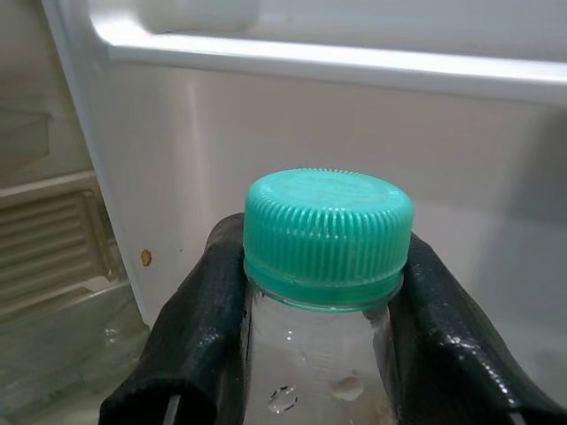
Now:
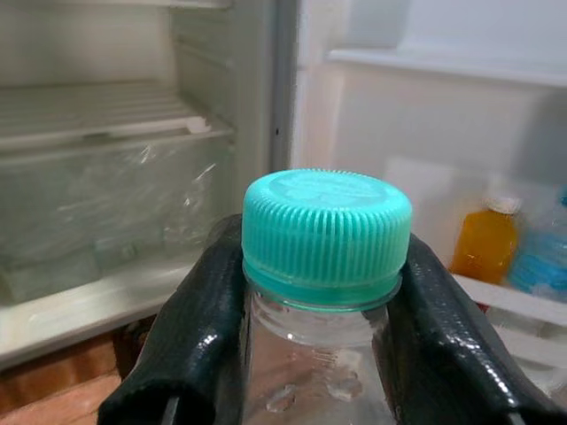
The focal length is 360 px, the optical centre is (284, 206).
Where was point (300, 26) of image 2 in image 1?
hidden
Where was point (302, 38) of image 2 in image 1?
hidden
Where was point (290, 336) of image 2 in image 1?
moved
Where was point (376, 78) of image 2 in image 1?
hidden
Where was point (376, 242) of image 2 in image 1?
on the gripper
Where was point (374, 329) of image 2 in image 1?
on the gripper
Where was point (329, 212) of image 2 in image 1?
moved
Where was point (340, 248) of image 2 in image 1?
moved
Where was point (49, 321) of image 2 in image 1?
out of view
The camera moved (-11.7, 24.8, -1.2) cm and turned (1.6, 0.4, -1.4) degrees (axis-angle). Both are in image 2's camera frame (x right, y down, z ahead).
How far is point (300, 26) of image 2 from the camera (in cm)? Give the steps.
Same point in image 1: hidden, so can't triangulate
Depth ~ 30.6 cm
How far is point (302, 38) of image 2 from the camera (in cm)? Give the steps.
Same point in image 1: hidden, so can't triangulate
Depth ~ 31.2 cm
